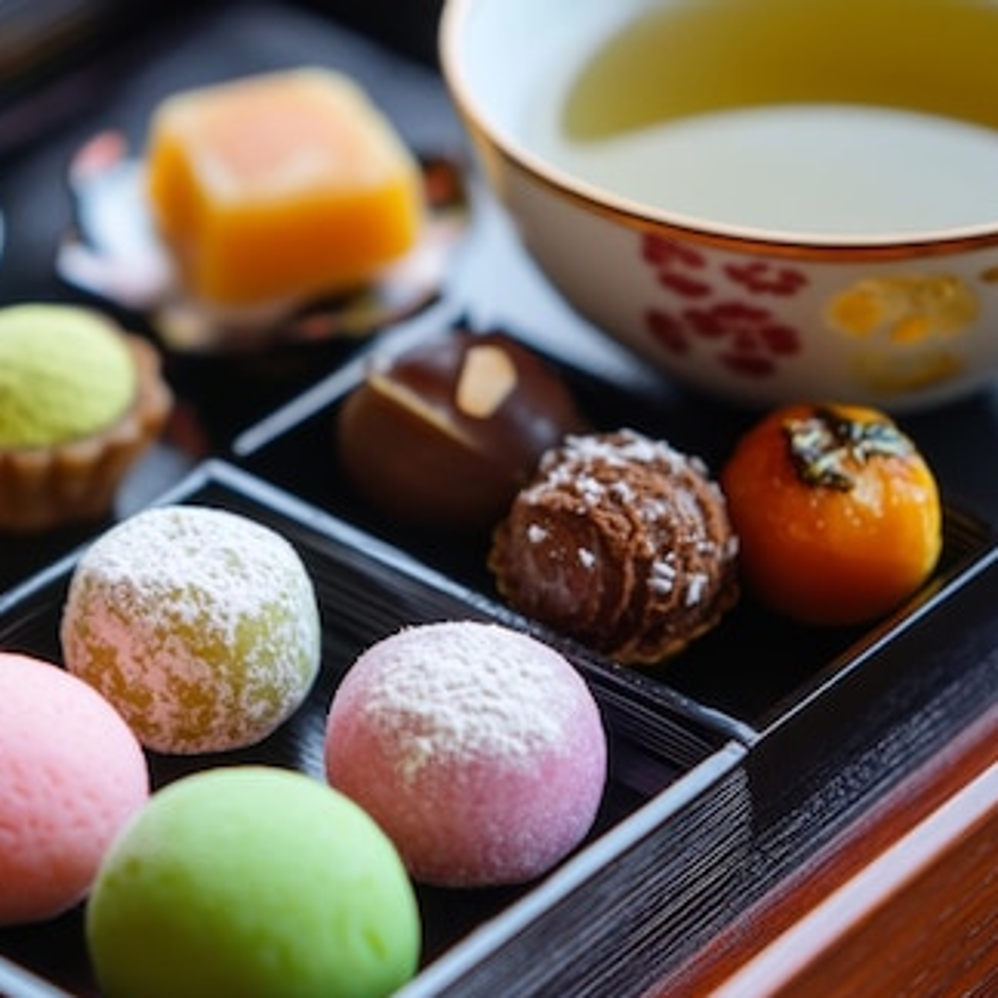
The real-world width of the orange yokan cube is close to 4 centimeters.
The powdered sugar mochi at x=469, y=753 and the green matcha sweet at x=41, y=411 are 12 centimeters apart.
The powdered sugar mochi at x=469, y=753 is approximately 4 centimeters in width.
The Euclidean distance from the orange yokan cube at x=281, y=186 to the orange persimmon-shaped sweet at x=833, y=512 measures 13 centimeters.
The breadth of the orange persimmon-shaped sweet at x=833, y=512 is about 3 centimeters.
